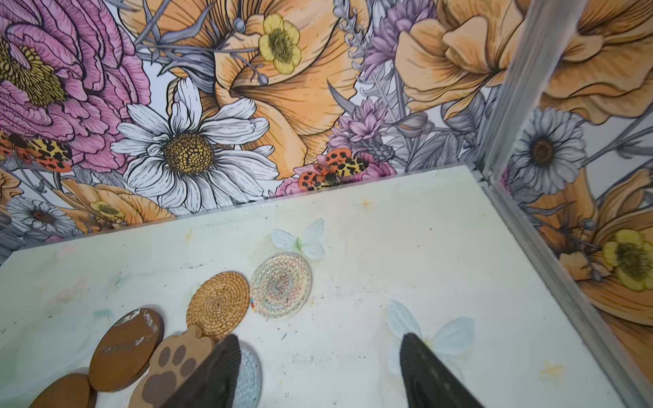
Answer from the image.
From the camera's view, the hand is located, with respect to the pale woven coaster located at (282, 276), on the right.
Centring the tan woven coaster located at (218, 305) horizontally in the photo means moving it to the right.
